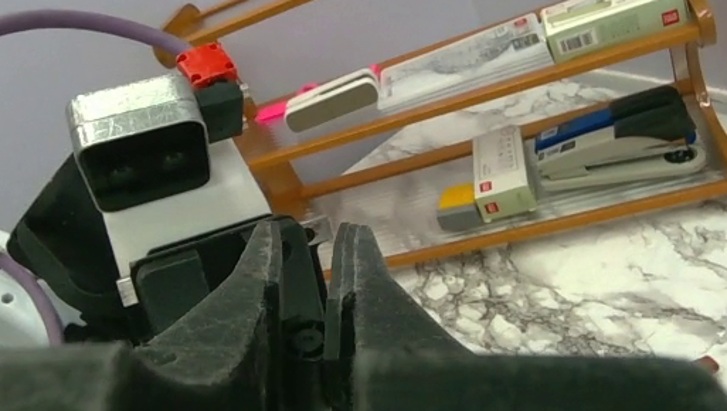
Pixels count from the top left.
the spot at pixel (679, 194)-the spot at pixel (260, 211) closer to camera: spot at pixel (260, 211)
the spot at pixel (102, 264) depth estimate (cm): 28
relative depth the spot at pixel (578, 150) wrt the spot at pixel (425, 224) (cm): -9
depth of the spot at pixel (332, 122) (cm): 64
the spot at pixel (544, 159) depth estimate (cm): 62
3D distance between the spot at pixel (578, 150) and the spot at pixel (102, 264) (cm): 47
